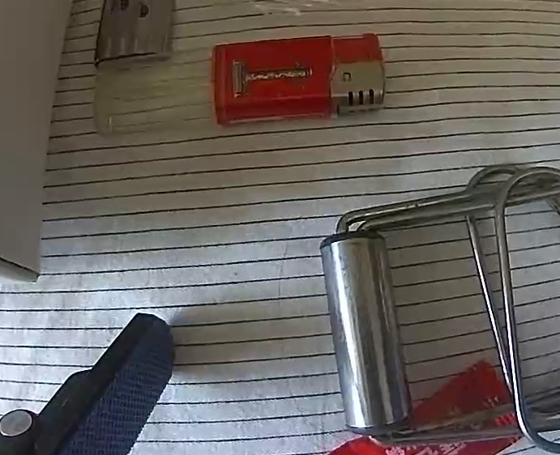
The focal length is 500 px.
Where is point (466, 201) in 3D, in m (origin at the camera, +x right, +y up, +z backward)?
(0.050, 0.006, -0.127)

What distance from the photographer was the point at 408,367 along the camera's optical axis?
120 millimetres

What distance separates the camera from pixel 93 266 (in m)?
0.130

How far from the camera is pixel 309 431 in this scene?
0.118 m

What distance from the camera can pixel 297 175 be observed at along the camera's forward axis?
132mm

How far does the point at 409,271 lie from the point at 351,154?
1.38 inches

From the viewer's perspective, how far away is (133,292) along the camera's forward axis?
0.128 metres

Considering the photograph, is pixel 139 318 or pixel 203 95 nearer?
pixel 139 318

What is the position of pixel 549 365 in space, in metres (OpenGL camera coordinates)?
(0.070, -0.039, -0.117)

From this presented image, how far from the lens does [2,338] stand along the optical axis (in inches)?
4.98

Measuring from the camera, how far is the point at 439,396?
0.117m

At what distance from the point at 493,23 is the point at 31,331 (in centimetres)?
16.9

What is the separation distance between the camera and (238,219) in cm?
13.0

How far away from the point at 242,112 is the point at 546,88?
0.093m

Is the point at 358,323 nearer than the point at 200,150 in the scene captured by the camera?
Yes
